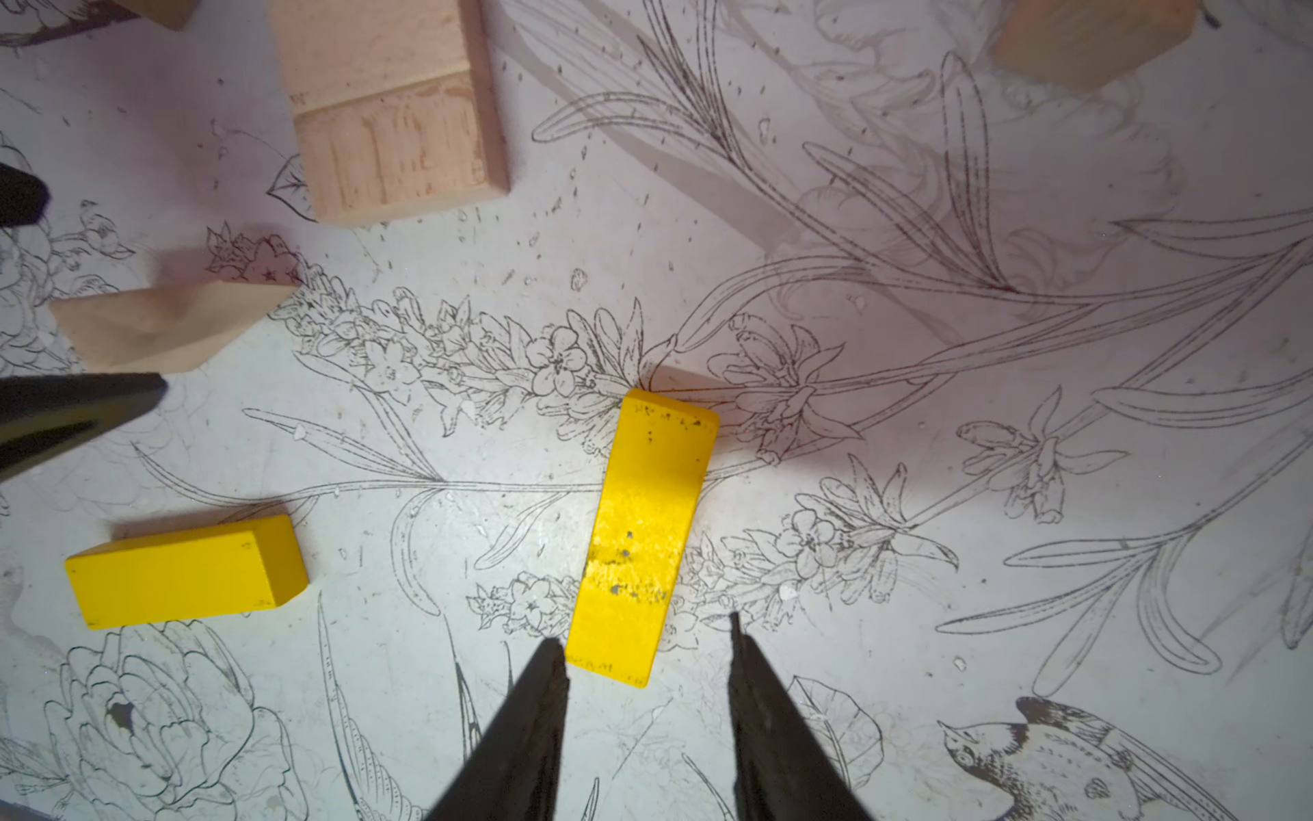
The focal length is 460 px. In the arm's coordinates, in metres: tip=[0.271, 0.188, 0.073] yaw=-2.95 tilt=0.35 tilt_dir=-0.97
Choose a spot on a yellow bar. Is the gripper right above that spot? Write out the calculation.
Yellow bar: at (643, 533)
Going straight down, the gripper lands at: (673, 550)
Error right in the picture ≈ -0.010 m
Error up in the picture ≈ 0.005 m
Picture right, in the arm's axes = (cos(yaw), sin(yaw)) = (cos(-2.95), sin(-2.95)) = (-0.982, -0.190)
Picture up, in the arm's axes = (-sin(yaw), cos(yaw)) = (0.190, -0.982)
Move = error right × picture right + error up × picture up = -0.010 × (-0.982, -0.190) + 0.005 × (0.190, -0.982) = (0.011, -0.003) m
Goal = tip + move = (0.271, 0.188) + (0.011, -0.003) = (0.282, 0.185) m
Distance to move = √(0.011² + (-0.003)²) = 0.011 m
Lined up (within 0.02 m)? 0.011 < 0.02, so yes
